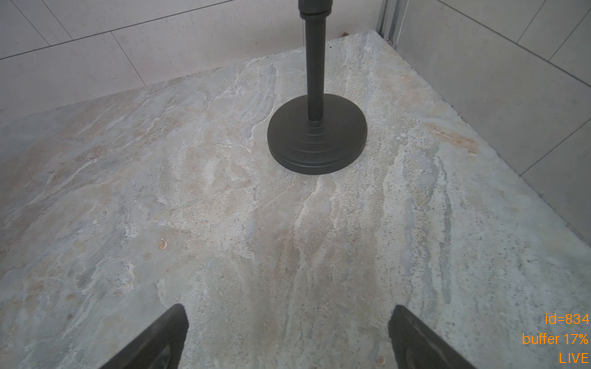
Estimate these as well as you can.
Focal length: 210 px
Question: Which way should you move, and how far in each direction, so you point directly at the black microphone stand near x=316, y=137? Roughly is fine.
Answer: right 3 cm / up 4 cm

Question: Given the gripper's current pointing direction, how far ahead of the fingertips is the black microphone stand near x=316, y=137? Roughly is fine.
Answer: 16 cm

